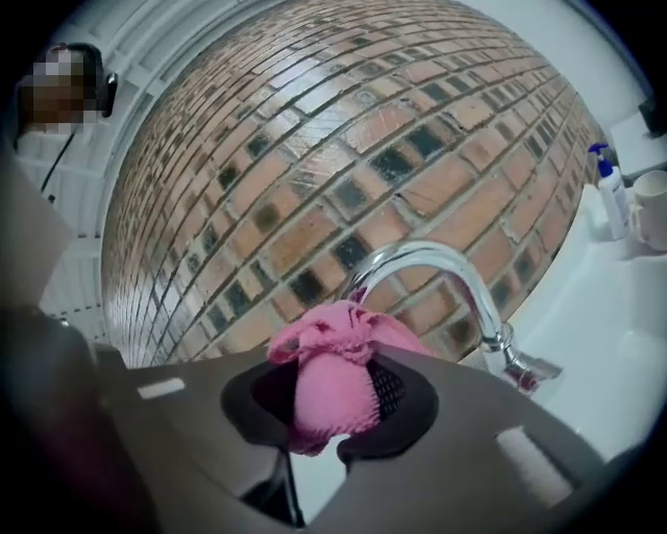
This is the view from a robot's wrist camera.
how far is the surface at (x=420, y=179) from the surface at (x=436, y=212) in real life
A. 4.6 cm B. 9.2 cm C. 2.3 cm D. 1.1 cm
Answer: A
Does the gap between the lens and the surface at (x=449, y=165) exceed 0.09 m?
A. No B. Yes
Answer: B
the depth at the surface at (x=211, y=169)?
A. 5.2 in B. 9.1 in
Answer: B
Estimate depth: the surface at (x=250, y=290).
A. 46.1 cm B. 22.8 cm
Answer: B
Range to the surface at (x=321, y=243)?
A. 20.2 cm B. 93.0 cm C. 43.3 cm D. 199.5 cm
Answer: A
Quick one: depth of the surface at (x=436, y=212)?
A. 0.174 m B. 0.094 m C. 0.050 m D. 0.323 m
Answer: A
